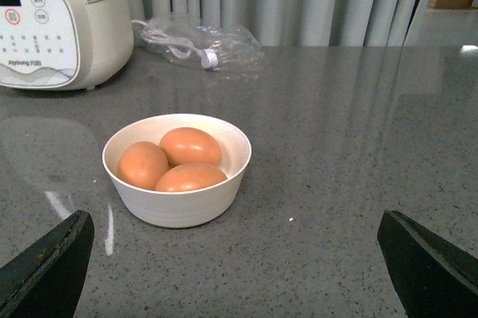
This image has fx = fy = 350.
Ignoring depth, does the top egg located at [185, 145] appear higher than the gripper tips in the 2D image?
yes
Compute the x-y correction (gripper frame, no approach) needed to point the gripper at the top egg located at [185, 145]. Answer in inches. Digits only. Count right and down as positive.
-0.9, 3.3
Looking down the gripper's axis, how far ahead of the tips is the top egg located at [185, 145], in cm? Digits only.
18.1
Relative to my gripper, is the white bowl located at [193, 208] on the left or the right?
left
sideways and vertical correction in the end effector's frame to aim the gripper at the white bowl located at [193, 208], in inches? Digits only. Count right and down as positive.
-0.5, 3.8
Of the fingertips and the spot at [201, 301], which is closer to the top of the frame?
the fingertips
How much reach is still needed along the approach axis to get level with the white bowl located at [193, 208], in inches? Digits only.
4.6
